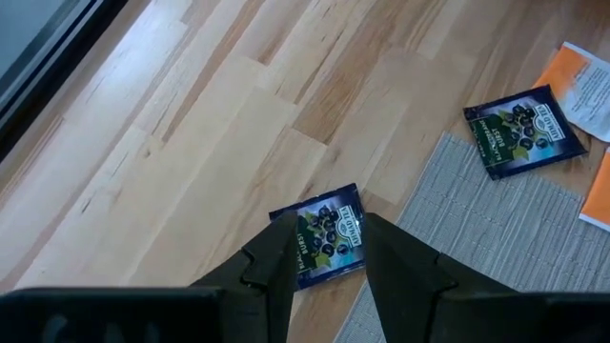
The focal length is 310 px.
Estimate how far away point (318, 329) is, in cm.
23.2
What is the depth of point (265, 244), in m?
0.078
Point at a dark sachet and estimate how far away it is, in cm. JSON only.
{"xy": [526, 138], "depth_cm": 24.9}
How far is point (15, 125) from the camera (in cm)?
30.2
